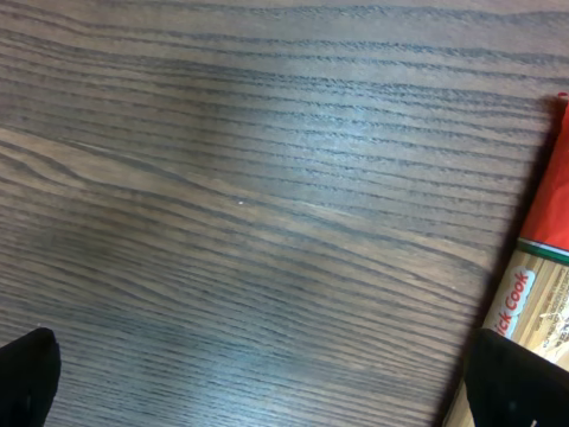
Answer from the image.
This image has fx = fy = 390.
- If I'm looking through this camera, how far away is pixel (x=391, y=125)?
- 6.9 inches
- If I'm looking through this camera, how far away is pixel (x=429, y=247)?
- 7.3 inches
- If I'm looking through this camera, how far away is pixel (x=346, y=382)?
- 7.6 inches
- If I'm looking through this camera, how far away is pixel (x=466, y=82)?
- 7.0 inches
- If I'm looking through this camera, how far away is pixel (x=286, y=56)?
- 6.6 inches
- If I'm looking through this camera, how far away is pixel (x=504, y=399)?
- 3.2 inches
